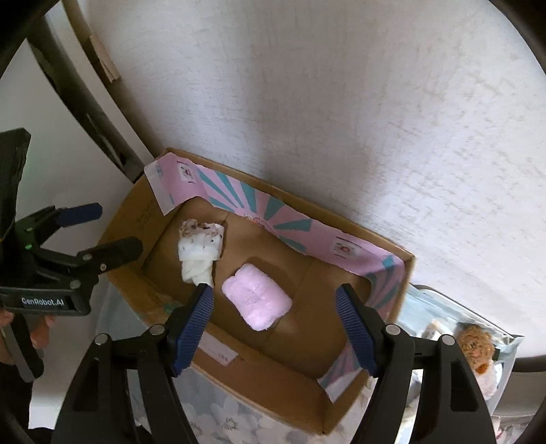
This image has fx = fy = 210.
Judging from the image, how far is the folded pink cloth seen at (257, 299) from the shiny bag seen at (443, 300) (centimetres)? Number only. 23.3
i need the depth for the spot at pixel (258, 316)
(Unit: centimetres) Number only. 22.4
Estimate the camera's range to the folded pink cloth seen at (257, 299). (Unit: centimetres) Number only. 23.2
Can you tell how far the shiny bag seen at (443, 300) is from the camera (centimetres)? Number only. 18.3
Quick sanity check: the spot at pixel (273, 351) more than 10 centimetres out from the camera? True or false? True.
